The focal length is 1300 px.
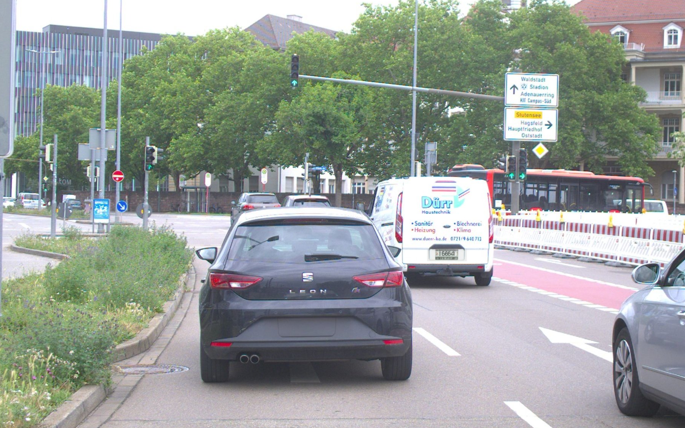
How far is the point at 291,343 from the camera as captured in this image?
31.3ft

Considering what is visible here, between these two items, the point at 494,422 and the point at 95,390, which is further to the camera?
the point at 95,390

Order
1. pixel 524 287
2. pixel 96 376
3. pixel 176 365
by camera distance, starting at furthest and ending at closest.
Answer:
pixel 524 287, pixel 176 365, pixel 96 376

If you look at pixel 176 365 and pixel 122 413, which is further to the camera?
pixel 176 365

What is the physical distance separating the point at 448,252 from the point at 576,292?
232 cm

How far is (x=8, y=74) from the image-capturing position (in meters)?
11.0

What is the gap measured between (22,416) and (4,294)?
583 cm

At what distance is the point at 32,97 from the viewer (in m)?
11.1

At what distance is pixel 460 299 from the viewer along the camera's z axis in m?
20.6

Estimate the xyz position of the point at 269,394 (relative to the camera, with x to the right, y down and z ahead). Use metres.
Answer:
(-0.56, 1.39, 10.10)

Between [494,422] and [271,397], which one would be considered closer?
[494,422]

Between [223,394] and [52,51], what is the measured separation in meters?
3.37

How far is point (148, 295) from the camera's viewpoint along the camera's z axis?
15.9 metres

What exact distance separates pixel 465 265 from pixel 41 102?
494 inches

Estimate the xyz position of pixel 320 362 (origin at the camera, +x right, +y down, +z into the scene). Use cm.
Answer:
(-16, 108, 955)

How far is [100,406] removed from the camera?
9150 millimetres

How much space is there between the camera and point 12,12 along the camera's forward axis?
1099 cm

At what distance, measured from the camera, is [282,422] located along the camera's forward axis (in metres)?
8.89

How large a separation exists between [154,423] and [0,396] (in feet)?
3.47

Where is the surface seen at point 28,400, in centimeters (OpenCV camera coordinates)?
(-191, 113, 791)

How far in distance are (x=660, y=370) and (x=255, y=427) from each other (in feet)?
8.78

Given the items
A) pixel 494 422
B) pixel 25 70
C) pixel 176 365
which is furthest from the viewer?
pixel 176 365

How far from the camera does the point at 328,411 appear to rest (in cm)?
923
